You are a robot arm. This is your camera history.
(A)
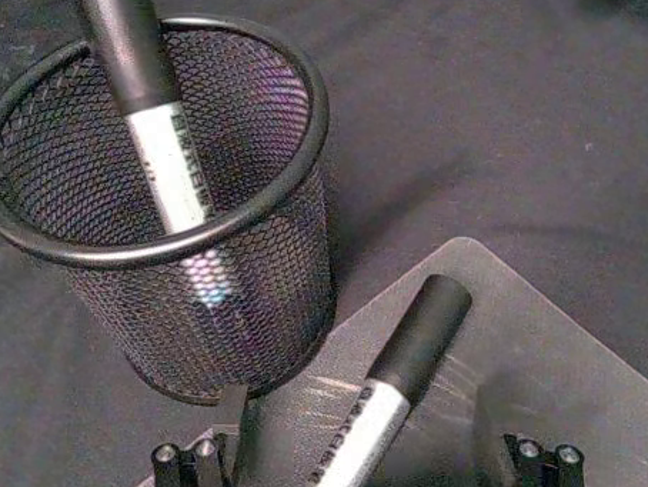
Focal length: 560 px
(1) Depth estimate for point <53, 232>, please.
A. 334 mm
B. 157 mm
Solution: B
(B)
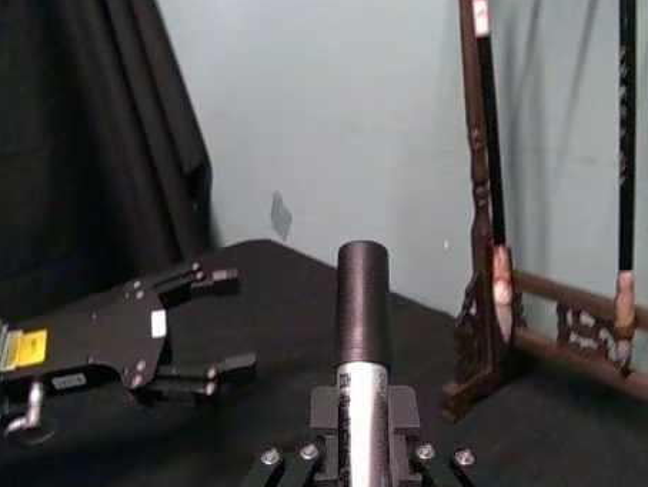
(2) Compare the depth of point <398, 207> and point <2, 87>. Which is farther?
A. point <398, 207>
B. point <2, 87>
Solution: B
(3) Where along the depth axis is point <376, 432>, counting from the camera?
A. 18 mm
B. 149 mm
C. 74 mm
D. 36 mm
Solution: B
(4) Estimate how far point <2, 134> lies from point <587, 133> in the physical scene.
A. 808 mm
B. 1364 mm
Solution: A
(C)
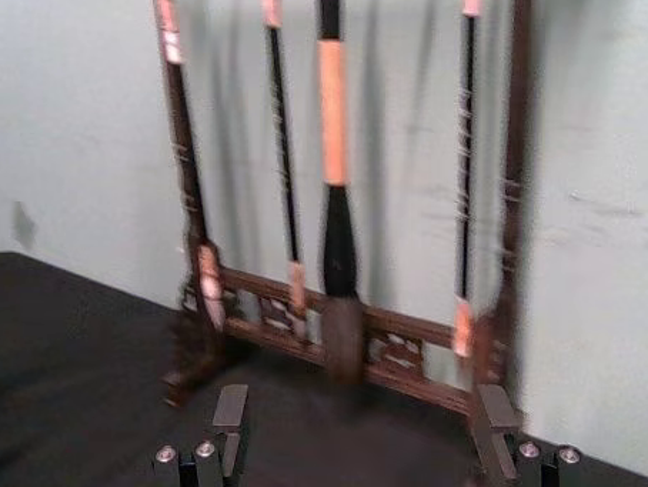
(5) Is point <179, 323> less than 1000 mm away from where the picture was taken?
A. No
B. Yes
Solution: B
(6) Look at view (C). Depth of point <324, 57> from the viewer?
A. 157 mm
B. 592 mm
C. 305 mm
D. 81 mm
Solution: C
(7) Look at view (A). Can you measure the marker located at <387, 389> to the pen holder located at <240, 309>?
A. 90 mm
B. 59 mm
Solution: B
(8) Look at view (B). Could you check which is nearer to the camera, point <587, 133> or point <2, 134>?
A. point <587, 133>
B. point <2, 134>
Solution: A
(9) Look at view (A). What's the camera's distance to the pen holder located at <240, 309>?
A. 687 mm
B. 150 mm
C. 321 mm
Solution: B
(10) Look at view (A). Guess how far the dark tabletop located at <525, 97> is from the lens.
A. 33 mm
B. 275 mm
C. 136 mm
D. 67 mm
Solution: B
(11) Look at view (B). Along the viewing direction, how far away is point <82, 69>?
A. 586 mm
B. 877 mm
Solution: B
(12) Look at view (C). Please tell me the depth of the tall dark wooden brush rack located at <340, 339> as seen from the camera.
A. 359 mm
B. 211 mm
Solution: A
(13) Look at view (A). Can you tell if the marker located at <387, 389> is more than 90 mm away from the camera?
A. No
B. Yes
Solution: B
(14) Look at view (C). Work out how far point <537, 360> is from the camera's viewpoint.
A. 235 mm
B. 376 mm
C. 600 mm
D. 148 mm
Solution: B
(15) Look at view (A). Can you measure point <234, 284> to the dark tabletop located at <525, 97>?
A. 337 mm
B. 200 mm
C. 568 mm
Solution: B
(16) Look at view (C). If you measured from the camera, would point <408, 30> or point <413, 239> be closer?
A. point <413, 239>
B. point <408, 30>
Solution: B
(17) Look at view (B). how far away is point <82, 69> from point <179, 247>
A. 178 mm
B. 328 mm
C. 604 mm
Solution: B
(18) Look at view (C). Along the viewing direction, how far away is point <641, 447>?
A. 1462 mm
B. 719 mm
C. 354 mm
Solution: C
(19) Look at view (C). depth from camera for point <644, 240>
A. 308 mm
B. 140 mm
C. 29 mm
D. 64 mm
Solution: A
